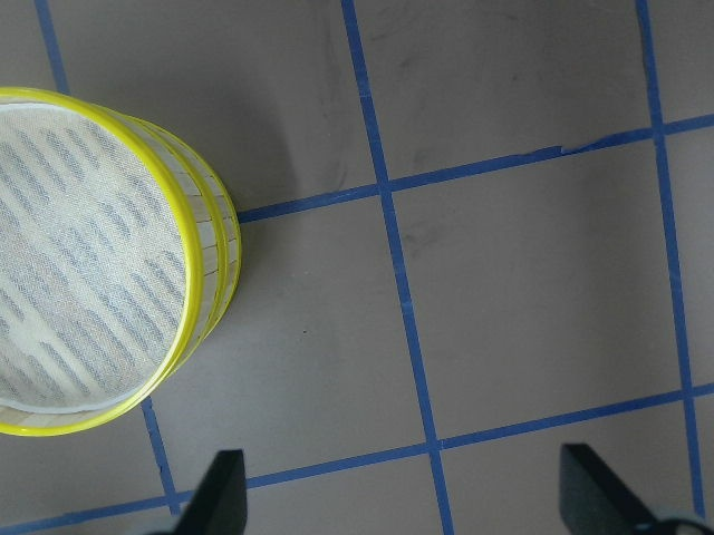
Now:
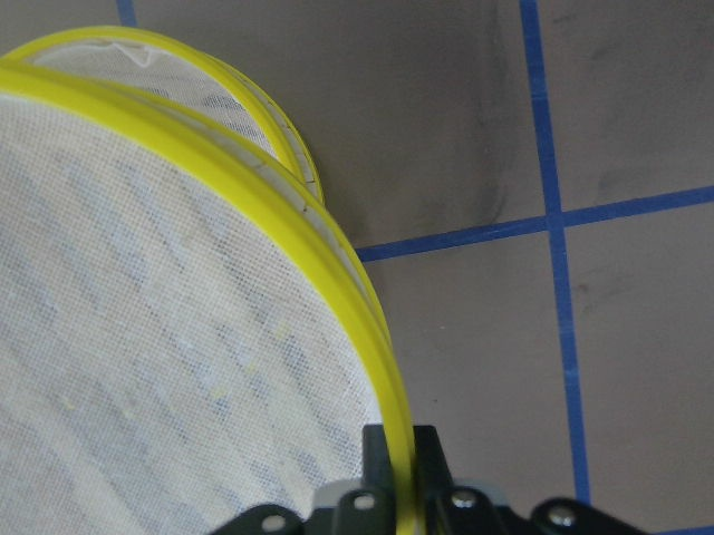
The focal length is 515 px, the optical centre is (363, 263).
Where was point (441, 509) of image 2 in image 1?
on the gripper
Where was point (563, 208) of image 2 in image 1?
[390, 178]
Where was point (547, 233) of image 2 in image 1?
[379, 197]
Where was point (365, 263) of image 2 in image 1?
[243, 223]
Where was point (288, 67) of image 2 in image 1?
[176, 75]
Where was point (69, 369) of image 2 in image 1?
out of view
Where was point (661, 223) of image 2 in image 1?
[461, 186]
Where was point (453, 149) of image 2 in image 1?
[304, 135]
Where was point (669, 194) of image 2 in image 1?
[466, 164]
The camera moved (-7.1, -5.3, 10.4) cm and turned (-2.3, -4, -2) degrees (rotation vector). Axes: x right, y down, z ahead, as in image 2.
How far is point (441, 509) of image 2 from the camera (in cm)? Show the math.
Same point in image 1: it moves with the camera, so can't triangulate
Depth ~ 11.1 cm
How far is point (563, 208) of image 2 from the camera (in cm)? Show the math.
Same point in image 1: (390, 178)
Lens distortion: small
With the camera's turn undone = (390, 178) rotated by (2.3, 4, 2) degrees = (430, 158)
Disparity in x = 430 - 563 = -133 px
Pixels from centre = 430 - 363 = 67 px
Depth = (focal length * move right - pixels from centre * move ahead) / disparity = (515 * (-7.1) - 67 * 10.4) / (-133) = (-3656.5 - 696.8) / (-133) = -4353.3 / (-133) = 32.7 cm
